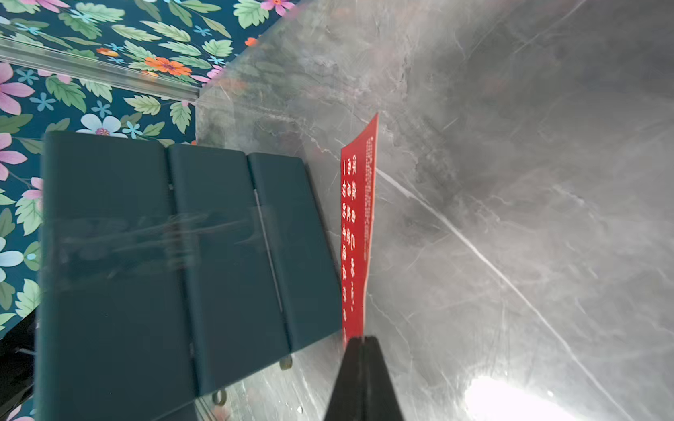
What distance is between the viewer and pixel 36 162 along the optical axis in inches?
23.60

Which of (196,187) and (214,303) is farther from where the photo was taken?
(196,187)

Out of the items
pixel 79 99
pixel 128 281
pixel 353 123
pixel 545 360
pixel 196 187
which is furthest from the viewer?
pixel 79 99

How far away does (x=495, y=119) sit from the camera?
0.616 feet

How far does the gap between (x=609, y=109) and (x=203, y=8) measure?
49.3 cm

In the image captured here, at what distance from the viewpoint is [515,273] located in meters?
0.182

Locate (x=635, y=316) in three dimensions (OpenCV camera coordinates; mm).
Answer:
(163, 54, 140)

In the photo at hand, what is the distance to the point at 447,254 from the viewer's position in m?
0.218

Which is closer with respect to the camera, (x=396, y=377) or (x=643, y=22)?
(x=643, y=22)

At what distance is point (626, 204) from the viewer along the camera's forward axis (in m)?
0.140

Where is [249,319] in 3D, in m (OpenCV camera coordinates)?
(-0.075, 0.088, 0.241)

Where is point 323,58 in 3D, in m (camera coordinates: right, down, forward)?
(-0.016, -0.177, 0.329)

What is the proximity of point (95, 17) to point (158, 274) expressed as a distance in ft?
1.599

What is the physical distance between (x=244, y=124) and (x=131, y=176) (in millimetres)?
296

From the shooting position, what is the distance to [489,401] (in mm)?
198

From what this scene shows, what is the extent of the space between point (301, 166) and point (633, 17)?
0.992ft

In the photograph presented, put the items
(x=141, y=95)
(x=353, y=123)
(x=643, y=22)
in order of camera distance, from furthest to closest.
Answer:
(x=141, y=95)
(x=353, y=123)
(x=643, y=22)

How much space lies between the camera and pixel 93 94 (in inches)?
25.82

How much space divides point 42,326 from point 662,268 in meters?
0.348

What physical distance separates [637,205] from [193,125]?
0.898 m

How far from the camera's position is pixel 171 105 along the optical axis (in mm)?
762

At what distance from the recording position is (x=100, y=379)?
6.98 inches

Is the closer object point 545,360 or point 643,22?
point 643,22
